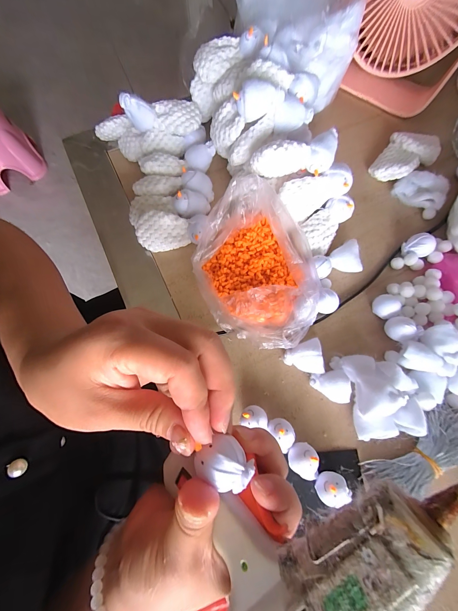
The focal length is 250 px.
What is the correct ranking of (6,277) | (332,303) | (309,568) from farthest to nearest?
(332,303), (6,277), (309,568)

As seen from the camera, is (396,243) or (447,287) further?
(396,243)

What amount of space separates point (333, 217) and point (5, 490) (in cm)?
35.5

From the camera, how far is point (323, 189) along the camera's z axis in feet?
0.839

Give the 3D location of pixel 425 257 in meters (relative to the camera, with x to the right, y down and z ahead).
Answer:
(0.219, -0.053, 0.276)

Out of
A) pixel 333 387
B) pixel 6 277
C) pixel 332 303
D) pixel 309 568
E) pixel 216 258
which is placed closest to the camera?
pixel 309 568

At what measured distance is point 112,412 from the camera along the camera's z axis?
0.397 ft

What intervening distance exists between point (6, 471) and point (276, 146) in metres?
0.315

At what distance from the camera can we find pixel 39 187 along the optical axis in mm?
1164

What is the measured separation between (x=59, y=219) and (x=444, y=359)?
60.51 inches

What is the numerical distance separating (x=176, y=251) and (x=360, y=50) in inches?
13.41

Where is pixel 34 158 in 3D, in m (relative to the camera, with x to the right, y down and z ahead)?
(-0.897, -0.678, 1.143)

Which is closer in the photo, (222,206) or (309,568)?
(309,568)

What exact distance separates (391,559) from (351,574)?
0.017 metres

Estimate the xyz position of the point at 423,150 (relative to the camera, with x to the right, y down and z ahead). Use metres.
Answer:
(0.242, -0.193, 0.309)

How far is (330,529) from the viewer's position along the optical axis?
105mm

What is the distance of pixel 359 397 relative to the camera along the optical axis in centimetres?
22.3

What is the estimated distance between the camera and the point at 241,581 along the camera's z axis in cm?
11.6

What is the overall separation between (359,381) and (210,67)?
1.186ft

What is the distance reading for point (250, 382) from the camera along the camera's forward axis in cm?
25.2

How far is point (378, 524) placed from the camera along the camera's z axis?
95 millimetres

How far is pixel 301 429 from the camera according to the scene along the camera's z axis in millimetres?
240

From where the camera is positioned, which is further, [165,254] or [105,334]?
[165,254]
